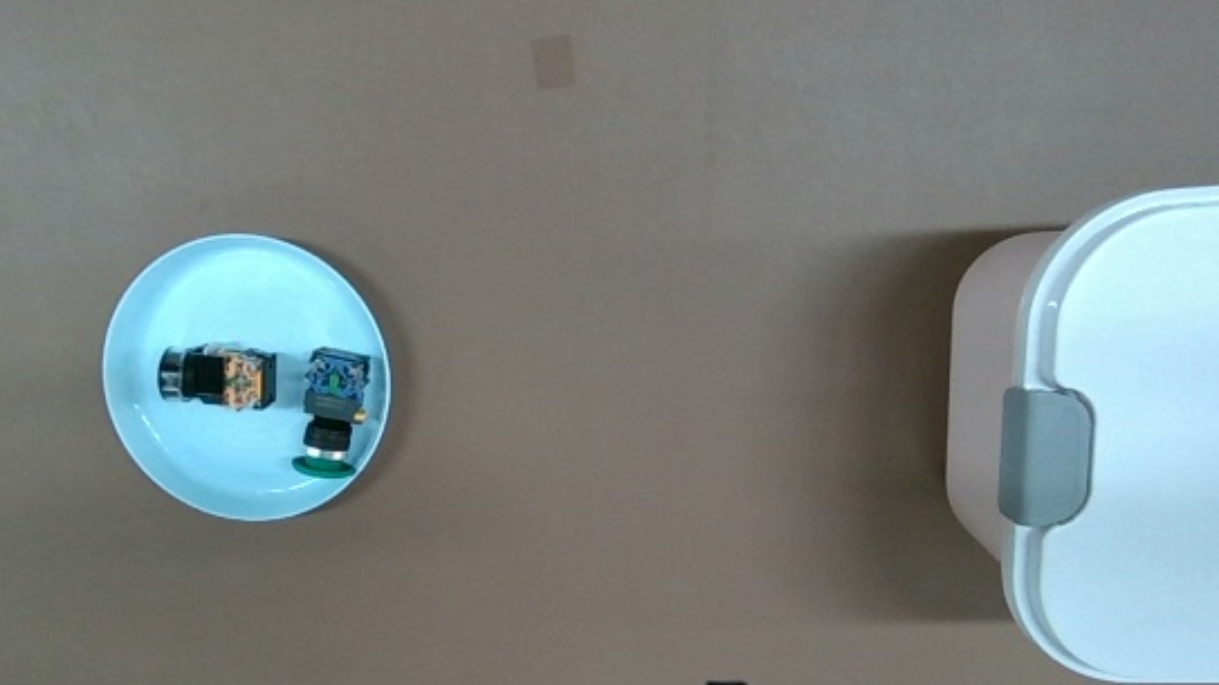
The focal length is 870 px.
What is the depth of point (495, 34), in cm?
52.2
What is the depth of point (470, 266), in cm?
54.7
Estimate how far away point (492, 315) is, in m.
0.552
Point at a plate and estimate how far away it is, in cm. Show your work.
Pixel: (207, 470)
Edges: (102, 377), (391, 377)
Apparent size = 391 - 102 = 289 px
Actual size ≈ 18.5 cm
Depth = focal length · actual size / apparent size = 870 · 18.5 / 289 = 55.7 cm
